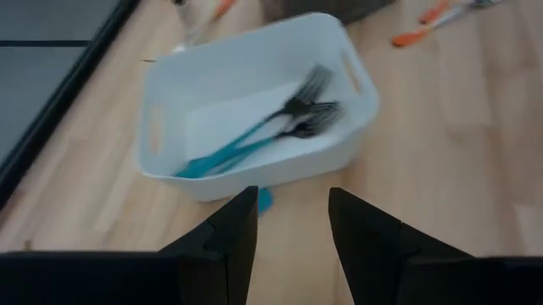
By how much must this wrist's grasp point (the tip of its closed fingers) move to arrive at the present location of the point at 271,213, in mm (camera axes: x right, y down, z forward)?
(-11, 36, 149)

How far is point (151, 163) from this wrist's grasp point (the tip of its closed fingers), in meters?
0.166

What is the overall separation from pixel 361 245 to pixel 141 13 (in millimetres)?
542

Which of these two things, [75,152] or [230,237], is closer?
[230,237]

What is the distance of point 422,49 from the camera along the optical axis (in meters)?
0.324

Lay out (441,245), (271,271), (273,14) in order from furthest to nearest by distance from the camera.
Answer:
(273,14)
(271,271)
(441,245)

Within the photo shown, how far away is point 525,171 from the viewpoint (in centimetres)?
23.8

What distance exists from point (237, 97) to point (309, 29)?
0.368 ft

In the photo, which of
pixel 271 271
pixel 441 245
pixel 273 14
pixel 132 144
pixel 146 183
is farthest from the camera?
pixel 273 14

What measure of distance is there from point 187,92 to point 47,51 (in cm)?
239.9

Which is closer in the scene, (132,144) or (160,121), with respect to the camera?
(160,121)

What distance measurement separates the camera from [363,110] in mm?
234

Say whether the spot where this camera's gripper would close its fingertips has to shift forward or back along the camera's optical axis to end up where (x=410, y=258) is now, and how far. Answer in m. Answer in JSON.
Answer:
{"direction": "back", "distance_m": 0.053}

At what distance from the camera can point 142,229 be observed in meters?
0.274

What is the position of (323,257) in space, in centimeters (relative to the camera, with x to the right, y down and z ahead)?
(4.3, 8.7, 23.3)

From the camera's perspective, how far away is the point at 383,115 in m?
0.290

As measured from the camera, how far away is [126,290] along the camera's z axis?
3.5 cm

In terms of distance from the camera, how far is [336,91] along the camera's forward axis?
0.969 feet

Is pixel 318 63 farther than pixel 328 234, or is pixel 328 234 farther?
pixel 318 63

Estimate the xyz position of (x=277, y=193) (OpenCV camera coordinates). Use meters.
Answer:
(0.004, 0.038, 0.268)

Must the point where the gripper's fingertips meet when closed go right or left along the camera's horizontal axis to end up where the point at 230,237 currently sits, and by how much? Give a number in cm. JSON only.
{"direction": "left", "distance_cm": 2.0}

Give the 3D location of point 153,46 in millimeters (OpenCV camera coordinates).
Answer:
(-183, -168, 420)

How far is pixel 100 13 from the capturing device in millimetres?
2127

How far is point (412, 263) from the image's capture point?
5.5cm

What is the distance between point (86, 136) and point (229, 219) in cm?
35.9

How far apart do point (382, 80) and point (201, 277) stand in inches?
12.57

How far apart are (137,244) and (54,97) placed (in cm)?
26.4
